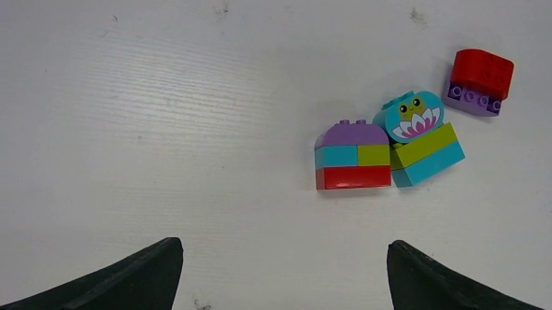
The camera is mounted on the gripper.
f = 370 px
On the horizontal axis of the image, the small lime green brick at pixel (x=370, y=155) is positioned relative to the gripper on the right.
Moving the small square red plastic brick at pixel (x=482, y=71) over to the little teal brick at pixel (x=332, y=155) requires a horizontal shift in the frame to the left.
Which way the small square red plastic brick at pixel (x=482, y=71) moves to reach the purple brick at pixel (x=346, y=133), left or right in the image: left.
